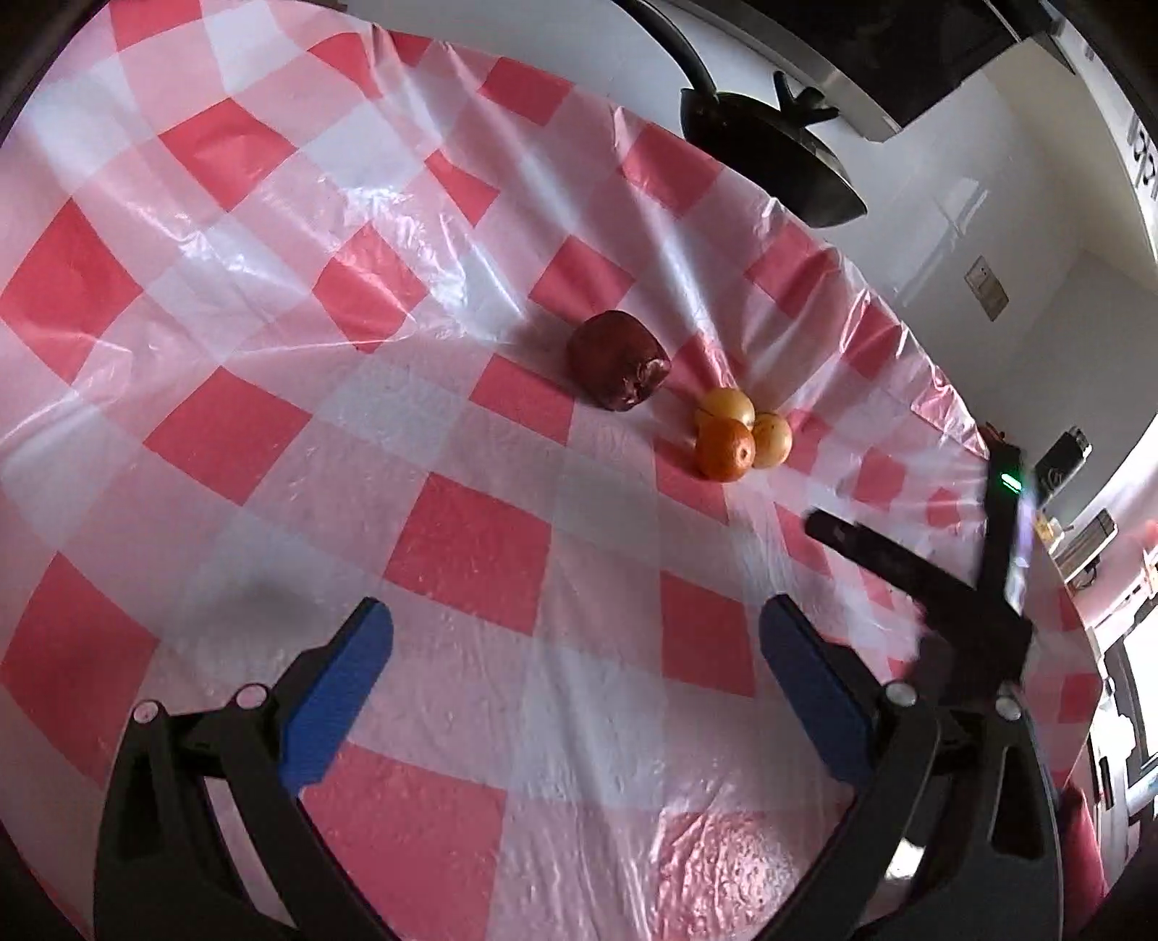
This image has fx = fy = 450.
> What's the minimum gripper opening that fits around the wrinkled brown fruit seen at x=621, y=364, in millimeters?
Roughly 59 millimeters.
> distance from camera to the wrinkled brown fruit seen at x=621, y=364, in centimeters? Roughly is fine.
Its depth is about 25 centimeters.
